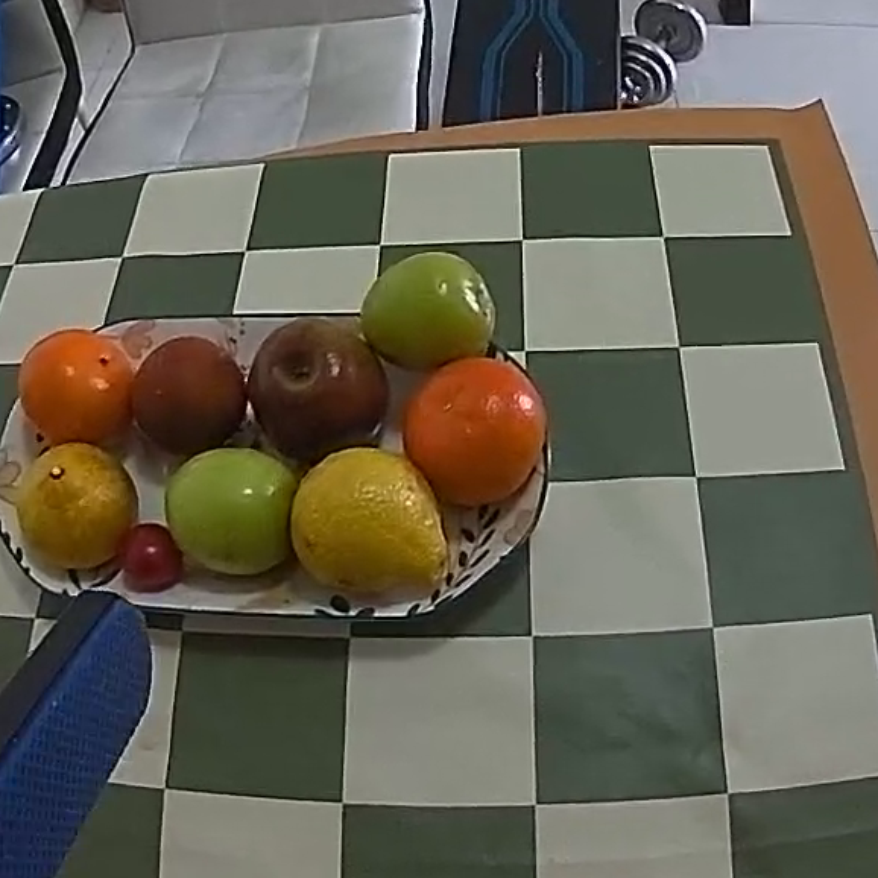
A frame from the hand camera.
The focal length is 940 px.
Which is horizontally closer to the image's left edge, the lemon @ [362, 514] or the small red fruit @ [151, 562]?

The small red fruit

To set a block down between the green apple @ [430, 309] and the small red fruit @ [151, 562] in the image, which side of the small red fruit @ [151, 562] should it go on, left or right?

Right

